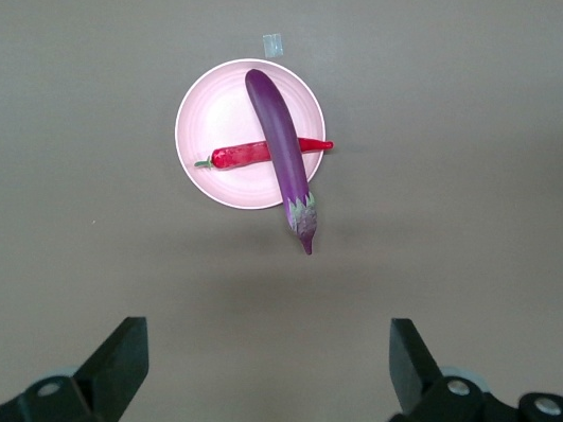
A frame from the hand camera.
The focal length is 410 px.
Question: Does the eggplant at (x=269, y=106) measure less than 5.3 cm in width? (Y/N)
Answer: Y

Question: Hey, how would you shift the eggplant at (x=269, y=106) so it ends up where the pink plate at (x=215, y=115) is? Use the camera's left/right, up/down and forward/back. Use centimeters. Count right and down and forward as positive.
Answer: [-8, 0, 5]

